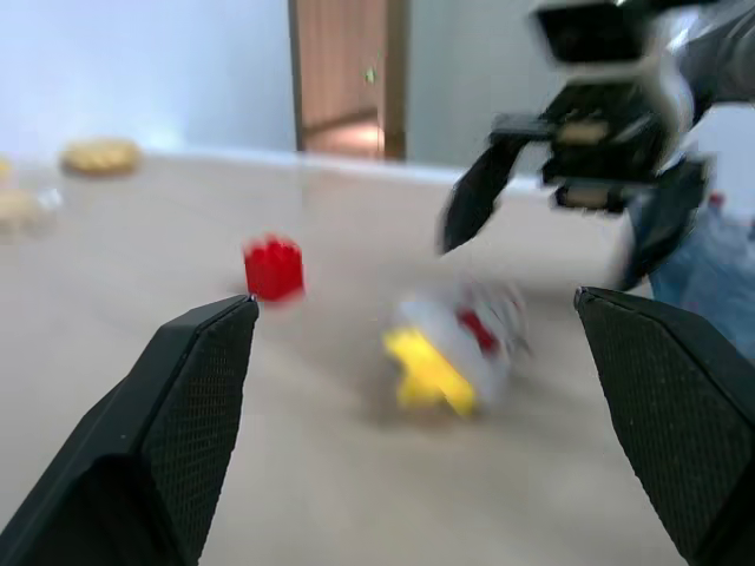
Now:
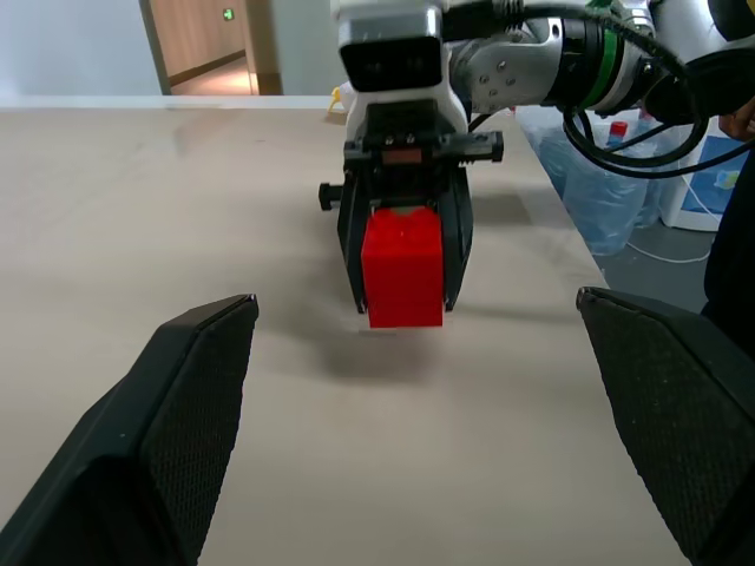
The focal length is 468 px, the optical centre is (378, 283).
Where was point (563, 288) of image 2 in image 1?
hidden
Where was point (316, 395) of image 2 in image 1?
[356, 490]
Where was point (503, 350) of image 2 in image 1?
[556, 484]
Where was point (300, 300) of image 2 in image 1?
[365, 384]
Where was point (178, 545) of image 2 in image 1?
on the gripper
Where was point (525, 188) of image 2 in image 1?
hidden
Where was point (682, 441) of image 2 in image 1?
on the gripper
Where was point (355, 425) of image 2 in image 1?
[385, 533]
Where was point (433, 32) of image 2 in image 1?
moved
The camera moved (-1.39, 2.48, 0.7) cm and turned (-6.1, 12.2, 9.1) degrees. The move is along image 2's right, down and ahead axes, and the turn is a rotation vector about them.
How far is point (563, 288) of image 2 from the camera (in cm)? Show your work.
Same point in image 1: hidden, so can't triangulate
Estimated depth ≈ 26.1 cm
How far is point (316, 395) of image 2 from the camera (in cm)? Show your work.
Same point in image 1: (356, 490)
Lens distortion: small
Without the rotation = (356, 490) rotated by (6.1, -12.2, -9.1) degrees = (286, 446)
Disparity in y = 446 - 395 = 51 px
Pixels from centre = 446 - 283 = 163 px
Depth = (focal length × move down - pixels from centre × move ahead) / disparity = (468 × 2.48 - 163 × 0.7) / 51 = (1160.64 - 114.1) / 51 = 1046.54 / 51 = 20.5 cm
